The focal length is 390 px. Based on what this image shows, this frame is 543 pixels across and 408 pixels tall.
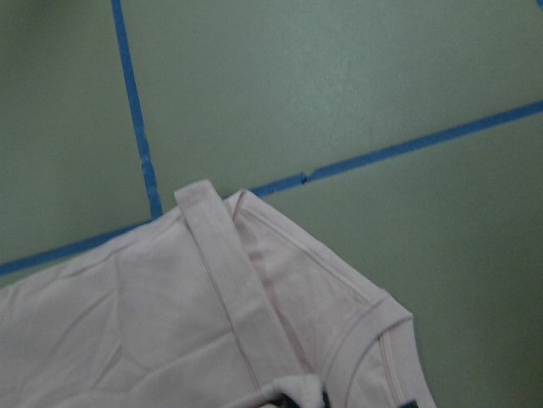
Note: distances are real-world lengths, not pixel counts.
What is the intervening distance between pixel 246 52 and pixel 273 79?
0.140 feet

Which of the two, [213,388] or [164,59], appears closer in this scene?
[213,388]

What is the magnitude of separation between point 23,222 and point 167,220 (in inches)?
5.05

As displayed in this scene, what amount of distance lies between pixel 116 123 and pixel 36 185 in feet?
0.291

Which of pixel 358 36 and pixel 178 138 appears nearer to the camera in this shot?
pixel 178 138

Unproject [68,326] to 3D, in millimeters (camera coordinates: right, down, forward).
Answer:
(-157, 95, 301)

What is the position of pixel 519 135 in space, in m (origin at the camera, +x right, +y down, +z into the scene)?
(0.205, -0.056, 0.325)

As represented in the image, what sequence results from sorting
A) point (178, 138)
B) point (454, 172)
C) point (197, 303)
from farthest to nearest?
point (178, 138) > point (454, 172) > point (197, 303)

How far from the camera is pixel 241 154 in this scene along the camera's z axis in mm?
341

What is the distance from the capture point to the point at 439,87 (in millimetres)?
348

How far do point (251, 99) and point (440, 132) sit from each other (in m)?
0.168

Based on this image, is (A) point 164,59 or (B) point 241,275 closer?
(B) point 241,275

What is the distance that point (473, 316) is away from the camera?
28.1 centimetres

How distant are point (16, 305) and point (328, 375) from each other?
24.8cm

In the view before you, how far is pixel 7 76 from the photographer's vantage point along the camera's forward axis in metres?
0.395

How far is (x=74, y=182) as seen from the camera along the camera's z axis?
346 millimetres

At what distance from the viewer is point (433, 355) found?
0.274 metres

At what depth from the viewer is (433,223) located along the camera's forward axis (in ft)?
1.006

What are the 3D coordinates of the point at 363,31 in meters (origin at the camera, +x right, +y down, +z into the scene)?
(0.087, -0.165, 0.377)

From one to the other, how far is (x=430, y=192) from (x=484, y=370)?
5.23 inches

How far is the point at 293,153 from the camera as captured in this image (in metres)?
0.337

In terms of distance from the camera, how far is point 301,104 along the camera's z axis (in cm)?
35.4

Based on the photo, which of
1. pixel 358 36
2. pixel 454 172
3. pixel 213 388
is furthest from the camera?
pixel 358 36
